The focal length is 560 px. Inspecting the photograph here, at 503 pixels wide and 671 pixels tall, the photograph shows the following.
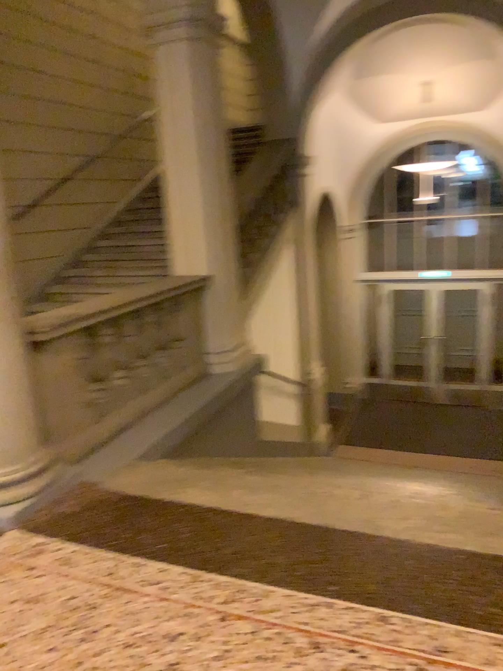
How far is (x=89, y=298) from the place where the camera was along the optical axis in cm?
371

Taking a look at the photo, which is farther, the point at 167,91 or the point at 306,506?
the point at 167,91

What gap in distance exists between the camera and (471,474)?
2990mm

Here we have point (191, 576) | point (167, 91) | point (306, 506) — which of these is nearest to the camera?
point (191, 576)

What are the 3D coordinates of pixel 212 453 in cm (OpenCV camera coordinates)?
(-29, 95, 420)

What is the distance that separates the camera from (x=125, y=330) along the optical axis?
4.11m

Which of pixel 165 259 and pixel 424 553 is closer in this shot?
pixel 424 553

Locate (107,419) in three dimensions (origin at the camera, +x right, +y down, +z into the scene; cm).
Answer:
(-98, 62, 379)

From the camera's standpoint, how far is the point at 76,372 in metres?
3.53

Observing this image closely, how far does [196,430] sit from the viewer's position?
455 cm

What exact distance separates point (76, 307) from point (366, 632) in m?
2.49

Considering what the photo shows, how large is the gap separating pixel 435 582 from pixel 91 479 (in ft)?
6.21

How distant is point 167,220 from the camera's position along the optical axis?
4.78m

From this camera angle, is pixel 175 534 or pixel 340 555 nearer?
pixel 340 555

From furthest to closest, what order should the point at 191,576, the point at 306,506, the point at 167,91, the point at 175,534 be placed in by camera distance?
the point at 167,91 > the point at 306,506 > the point at 175,534 > the point at 191,576

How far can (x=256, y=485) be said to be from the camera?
294 cm

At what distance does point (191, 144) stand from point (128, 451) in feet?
8.48

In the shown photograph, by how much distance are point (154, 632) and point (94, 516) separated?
2.92 ft

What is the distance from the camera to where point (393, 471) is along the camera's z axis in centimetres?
310

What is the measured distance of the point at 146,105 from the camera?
15.2ft

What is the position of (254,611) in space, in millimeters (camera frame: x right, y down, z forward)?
(14, 1038, 2041)

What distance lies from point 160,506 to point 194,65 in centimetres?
353

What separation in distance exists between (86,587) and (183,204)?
10.7ft
